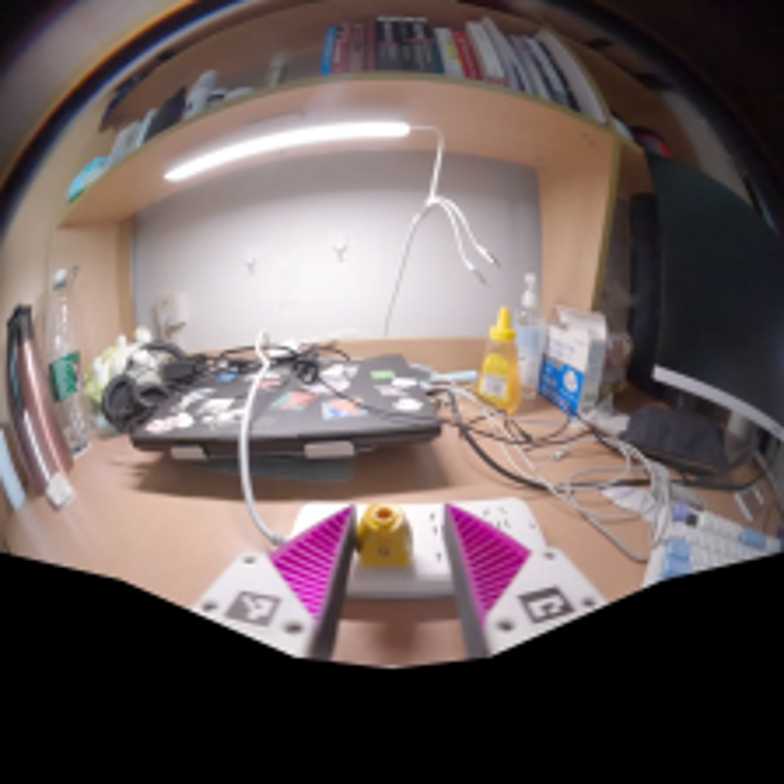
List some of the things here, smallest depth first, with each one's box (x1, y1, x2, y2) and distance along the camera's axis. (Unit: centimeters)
yellow plastic object: [357, 504, 413, 567], 14.7 cm
white power strip: [294, 497, 546, 598], 16.4 cm
white cable: [238, 332, 287, 546], 19.8 cm
black laptop with stickers: [130, 354, 441, 462], 32.1 cm
blue and white box: [539, 304, 606, 413], 40.4 cm
yellow glue bottle: [476, 308, 522, 413], 41.4 cm
clear pump bottle: [514, 273, 546, 399], 44.4 cm

